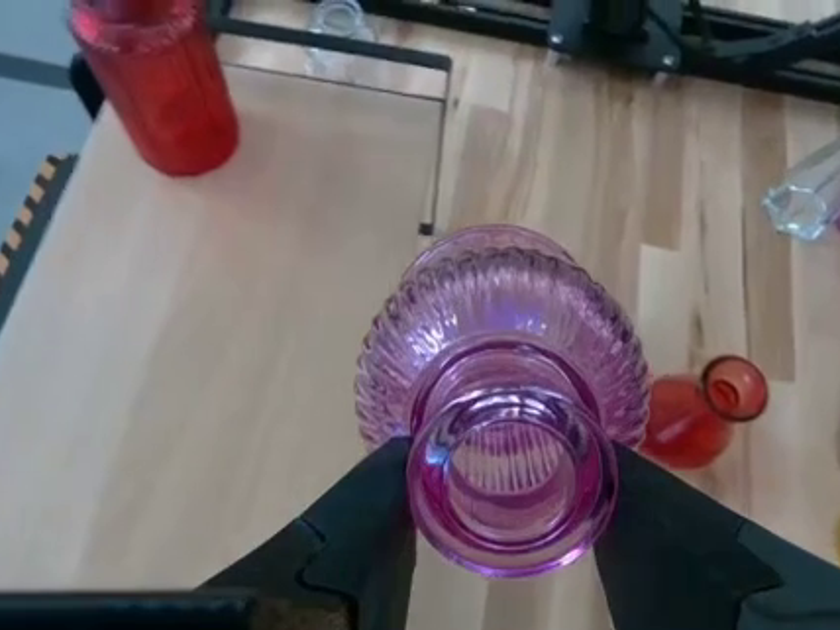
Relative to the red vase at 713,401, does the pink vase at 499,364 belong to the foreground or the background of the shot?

the foreground

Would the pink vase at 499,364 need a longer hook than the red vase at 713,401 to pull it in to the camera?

no

